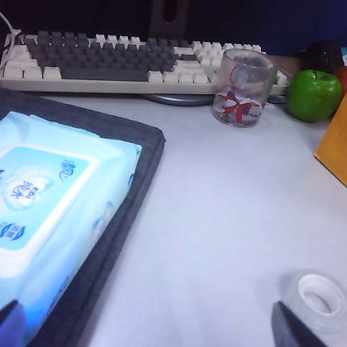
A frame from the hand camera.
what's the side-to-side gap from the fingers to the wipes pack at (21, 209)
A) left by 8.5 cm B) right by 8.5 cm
A
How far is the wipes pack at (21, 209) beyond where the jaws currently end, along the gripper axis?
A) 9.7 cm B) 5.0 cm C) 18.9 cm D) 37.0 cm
A
